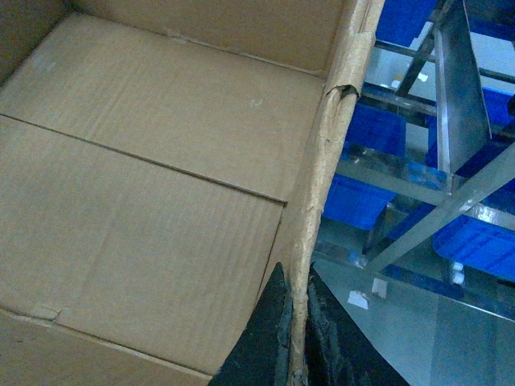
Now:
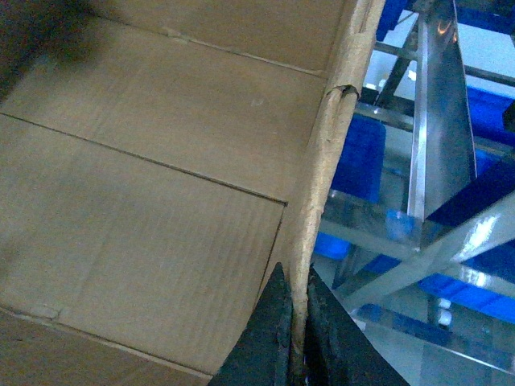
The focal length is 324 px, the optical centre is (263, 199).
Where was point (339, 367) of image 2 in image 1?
on the gripper
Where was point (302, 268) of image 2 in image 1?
on the gripper
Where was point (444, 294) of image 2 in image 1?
[458, 258]
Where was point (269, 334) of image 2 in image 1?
on the gripper
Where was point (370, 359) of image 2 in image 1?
on the gripper
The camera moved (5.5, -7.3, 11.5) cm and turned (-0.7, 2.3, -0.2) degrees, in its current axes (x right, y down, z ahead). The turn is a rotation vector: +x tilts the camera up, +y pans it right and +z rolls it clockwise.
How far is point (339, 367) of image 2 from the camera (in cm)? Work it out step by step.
Same point in image 1: it moves with the camera, so can't triangulate
Depth ≈ 6.3 cm
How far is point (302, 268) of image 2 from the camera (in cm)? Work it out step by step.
Same point in image 1: it moves with the camera, so can't triangulate
Depth ≈ 8.5 cm
